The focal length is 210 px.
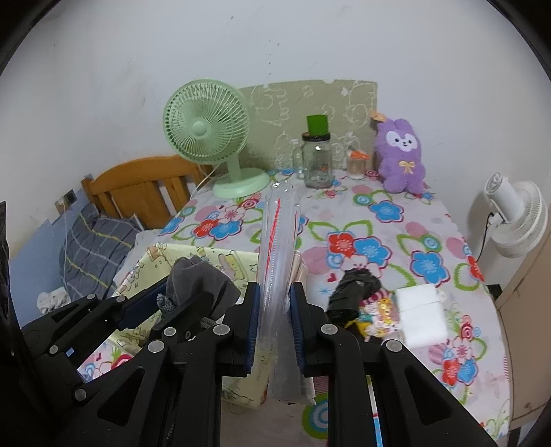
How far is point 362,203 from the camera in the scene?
46.3 cm

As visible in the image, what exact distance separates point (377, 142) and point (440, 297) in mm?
425

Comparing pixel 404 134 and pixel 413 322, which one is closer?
pixel 413 322

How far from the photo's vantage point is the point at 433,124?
0.445m

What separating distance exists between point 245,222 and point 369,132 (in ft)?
1.483

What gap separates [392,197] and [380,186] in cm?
5.8

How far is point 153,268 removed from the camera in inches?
10.76

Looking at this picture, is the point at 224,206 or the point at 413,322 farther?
the point at 224,206

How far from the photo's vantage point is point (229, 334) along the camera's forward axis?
76 mm

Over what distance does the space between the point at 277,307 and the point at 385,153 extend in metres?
0.528

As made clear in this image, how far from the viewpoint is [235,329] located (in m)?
0.082

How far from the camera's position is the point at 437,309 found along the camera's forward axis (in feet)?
0.673

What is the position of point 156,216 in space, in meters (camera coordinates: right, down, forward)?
(-0.569, -0.094, 0.918)

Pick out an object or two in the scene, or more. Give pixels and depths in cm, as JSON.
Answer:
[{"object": "counter", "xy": [406, 220], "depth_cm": 39.1}, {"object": "white pack", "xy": [420, 315], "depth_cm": 21.0}]

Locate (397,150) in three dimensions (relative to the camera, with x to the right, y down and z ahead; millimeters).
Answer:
(317, -218, 446)

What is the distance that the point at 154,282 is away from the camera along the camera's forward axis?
27.3 cm

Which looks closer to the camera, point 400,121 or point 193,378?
point 193,378

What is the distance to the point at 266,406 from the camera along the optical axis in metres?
0.182
